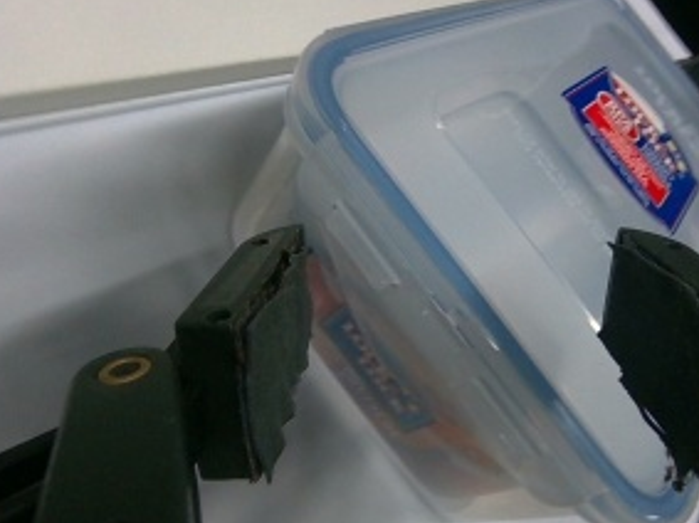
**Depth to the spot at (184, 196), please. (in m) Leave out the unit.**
0.150

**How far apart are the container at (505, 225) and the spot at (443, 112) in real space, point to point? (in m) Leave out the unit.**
0.029

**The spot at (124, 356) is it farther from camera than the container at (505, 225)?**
no

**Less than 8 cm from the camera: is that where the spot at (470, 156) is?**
no

